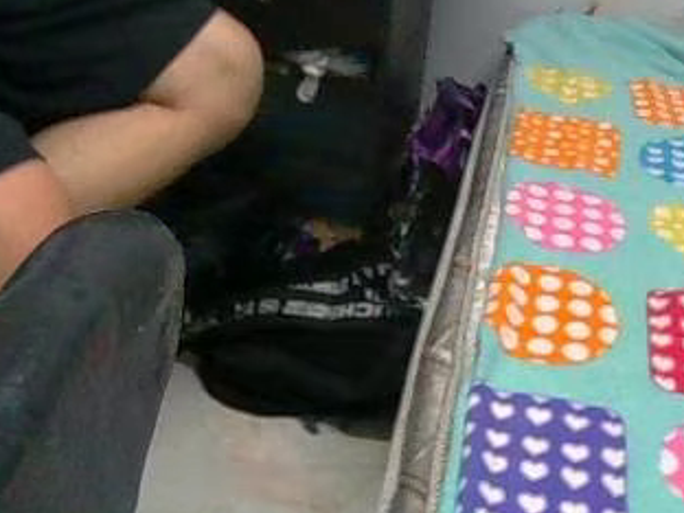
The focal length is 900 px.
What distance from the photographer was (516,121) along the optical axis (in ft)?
3.367

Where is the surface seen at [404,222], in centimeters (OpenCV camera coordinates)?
(7.9, -4.3, 109.4)

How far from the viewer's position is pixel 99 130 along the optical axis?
0.836m

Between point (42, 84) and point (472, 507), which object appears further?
point (42, 84)

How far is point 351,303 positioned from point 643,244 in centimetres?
41.4

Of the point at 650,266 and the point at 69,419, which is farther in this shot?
the point at 650,266

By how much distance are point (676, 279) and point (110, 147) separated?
528 mm

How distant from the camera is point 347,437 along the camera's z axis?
1156 millimetres

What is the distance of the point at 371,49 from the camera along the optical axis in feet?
3.701

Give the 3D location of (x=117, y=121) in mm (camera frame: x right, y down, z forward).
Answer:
(-207, -127, 843)

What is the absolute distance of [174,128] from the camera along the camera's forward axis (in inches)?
33.40

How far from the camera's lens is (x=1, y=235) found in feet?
2.038

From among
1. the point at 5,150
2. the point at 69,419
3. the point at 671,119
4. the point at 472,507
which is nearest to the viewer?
the point at 69,419

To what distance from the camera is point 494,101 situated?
3.720 feet

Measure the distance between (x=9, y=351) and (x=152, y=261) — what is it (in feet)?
0.074

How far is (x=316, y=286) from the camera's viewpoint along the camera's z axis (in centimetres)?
116.8

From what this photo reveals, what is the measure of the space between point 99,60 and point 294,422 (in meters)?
0.543

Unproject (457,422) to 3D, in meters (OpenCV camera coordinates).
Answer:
(0.081, 0.115, 0.625)

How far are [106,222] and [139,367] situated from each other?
1.7 centimetres

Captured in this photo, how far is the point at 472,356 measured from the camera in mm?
683

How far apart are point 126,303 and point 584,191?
34.18 inches

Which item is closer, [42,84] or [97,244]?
[97,244]

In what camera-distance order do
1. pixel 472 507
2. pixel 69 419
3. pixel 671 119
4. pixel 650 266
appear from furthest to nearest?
1. pixel 671 119
2. pixel 650 266
3. pixel 472 507
4. pixel 69 419
